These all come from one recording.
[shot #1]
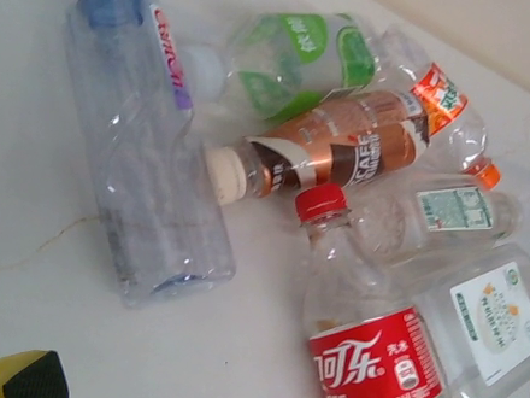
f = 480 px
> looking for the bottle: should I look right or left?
left
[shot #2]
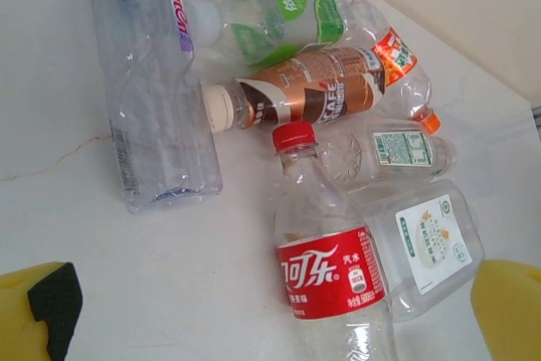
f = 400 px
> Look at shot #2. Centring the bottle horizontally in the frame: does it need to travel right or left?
right
